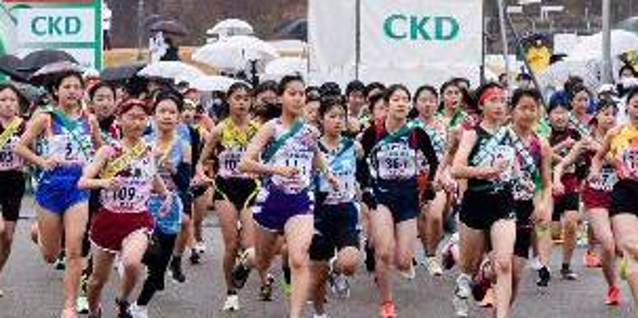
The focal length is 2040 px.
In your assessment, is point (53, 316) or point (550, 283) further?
point (550, 283)

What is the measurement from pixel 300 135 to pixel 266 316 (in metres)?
1.84

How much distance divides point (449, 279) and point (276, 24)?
4661 cm

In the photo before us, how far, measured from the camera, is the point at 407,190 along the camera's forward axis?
16476mm

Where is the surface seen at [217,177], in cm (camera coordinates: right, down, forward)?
(-88, 17, 1793)

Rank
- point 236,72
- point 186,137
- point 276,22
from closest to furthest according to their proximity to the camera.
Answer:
point 186,137, point 236,72, point 276,22

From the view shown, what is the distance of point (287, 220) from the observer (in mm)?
14672

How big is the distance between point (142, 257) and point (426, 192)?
15.1 feet

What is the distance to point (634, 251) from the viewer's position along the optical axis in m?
15.5

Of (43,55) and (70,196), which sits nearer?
(70,196)

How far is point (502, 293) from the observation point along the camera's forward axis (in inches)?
550

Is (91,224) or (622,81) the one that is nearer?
(91,224)

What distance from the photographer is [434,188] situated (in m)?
18.0

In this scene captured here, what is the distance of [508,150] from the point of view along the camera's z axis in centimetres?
1447

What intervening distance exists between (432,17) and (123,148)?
13965 mm

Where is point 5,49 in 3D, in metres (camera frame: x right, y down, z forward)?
(-4.91, -1.72, 32.09)

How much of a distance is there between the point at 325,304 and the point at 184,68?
56.5 ft

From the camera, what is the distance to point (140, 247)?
46.3 ft

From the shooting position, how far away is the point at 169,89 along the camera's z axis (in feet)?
54.7

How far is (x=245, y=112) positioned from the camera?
17800 millimetres

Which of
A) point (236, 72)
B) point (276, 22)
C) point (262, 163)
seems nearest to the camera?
point (262, 163)

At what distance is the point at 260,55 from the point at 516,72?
502 cm

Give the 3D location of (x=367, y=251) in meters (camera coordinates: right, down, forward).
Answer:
(0.47, 0.89, 19.62)
